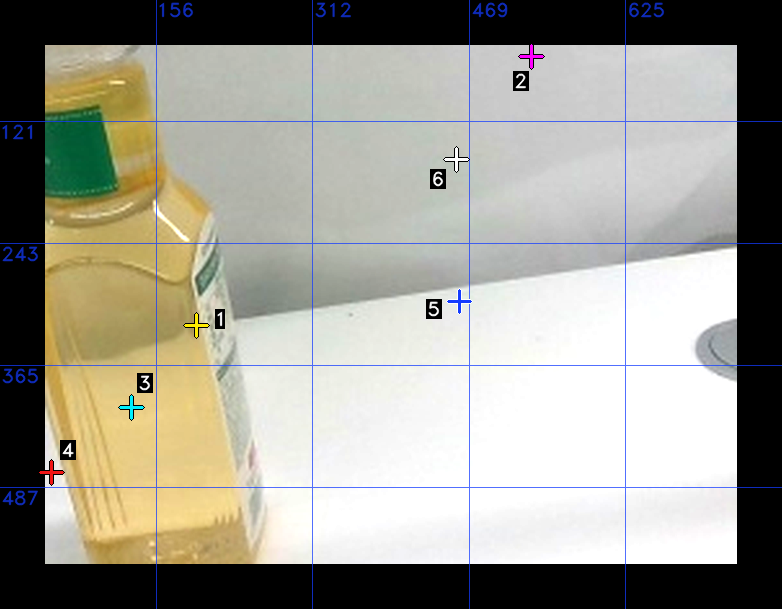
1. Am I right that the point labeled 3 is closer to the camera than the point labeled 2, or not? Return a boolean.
true
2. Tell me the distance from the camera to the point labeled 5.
around 58.0cm
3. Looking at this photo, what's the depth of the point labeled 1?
around 34.3cm
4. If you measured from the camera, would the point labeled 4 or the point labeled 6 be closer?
the point labeled 4
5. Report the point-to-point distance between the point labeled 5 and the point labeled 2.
around 12.3cm
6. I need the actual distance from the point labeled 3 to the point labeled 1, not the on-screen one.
around 3.4cm
